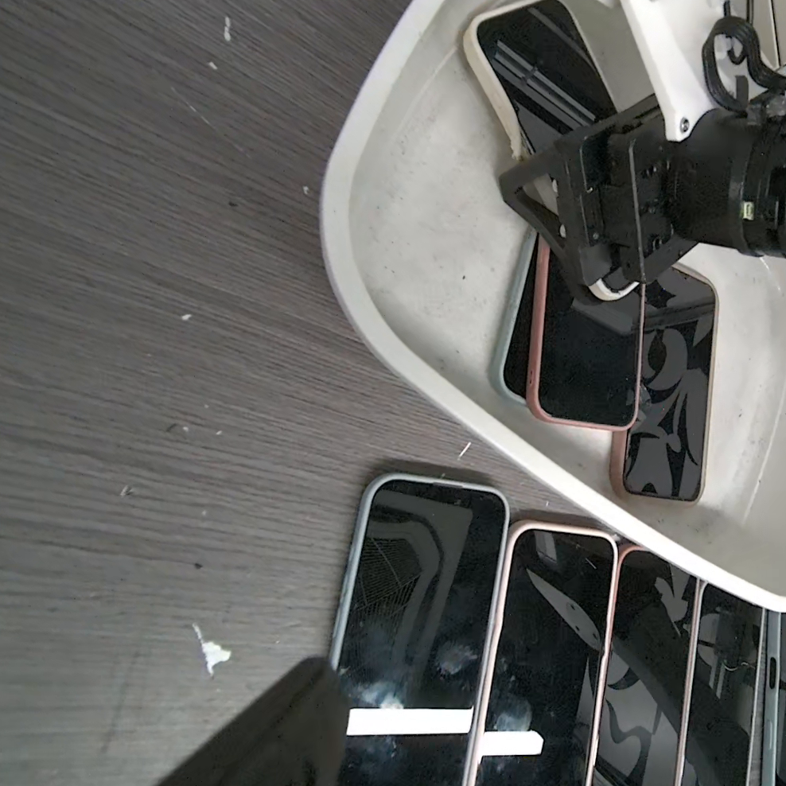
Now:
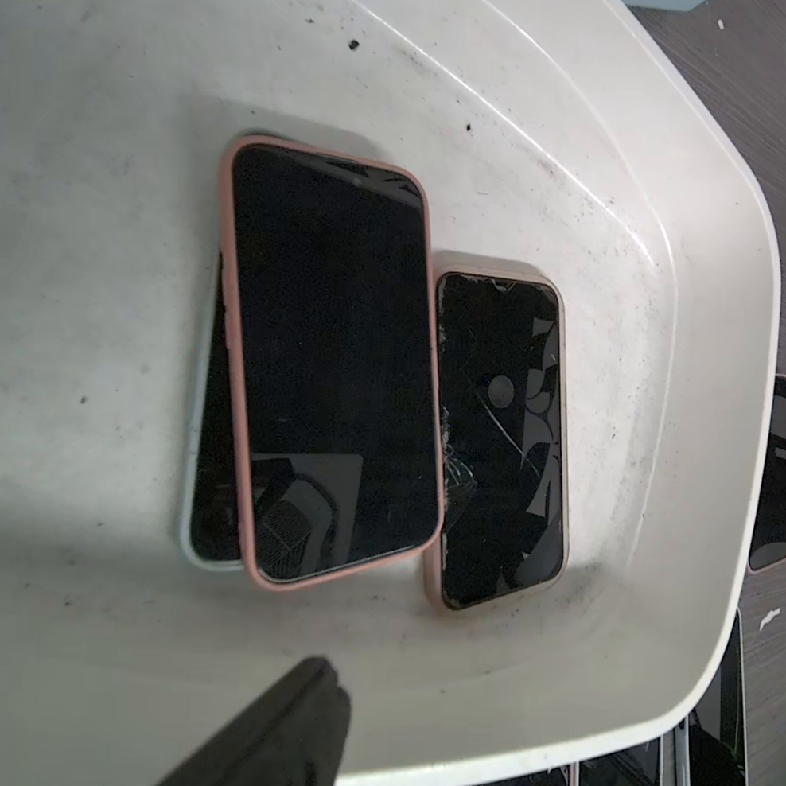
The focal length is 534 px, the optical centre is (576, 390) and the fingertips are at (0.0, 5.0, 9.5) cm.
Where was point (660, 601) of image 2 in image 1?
[770, 537]
